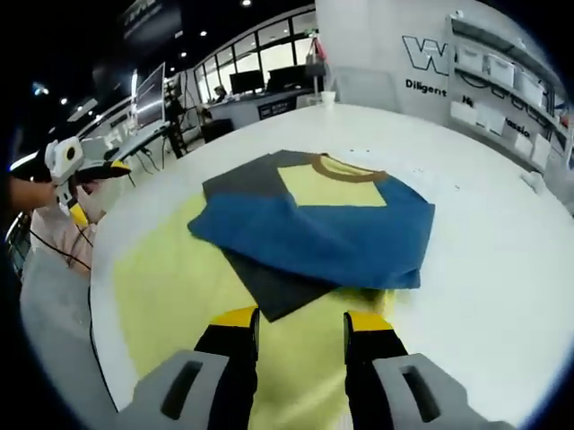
How much distance separates the camera from point (227, 121)? Answer: ~2134 mm
How far is point (393, 142) beyond point (260, 215) as seen from the camera? Answer: ~175 mm
Any idea how far point (431, 202) is from point (353, 331)? Answer: ~242 mm
Which one's further back, point (297, 233) or point (353, 331)? Answer: Point (297, 233)
Distance of point (263, 125) from the lens? Answer: ~611 mm
